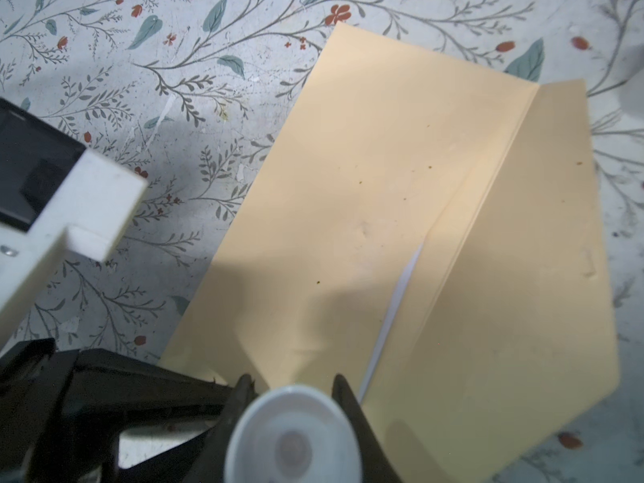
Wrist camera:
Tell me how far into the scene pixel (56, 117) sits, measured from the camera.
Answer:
19.5 centimeters
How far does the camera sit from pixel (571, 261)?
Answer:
12.7 centimeters
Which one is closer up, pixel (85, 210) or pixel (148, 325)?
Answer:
pixel (85, 210)
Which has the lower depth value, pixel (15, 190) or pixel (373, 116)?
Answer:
pixel (15, 190)
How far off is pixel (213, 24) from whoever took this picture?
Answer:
18.4 centimeters
